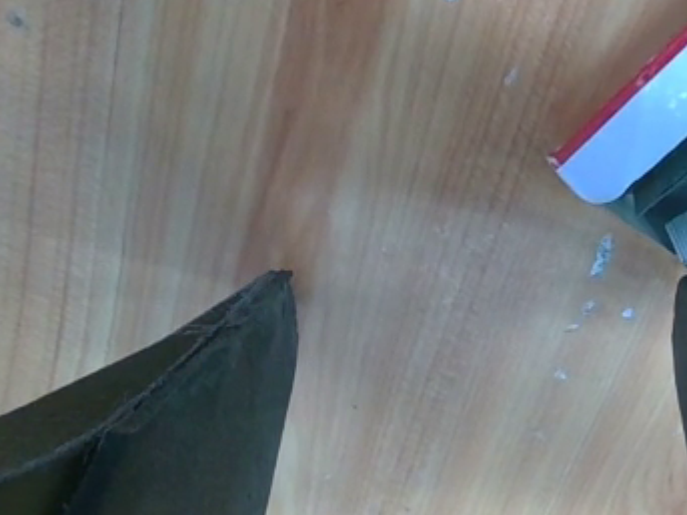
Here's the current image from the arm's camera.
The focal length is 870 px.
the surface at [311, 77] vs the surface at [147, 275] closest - the surface at [311, 77]
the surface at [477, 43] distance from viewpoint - 5.1 inches
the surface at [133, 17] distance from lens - 5.3 inches
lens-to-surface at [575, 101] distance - 5.2 inches
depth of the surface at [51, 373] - 6.8 inches
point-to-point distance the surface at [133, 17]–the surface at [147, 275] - 1.8 inches
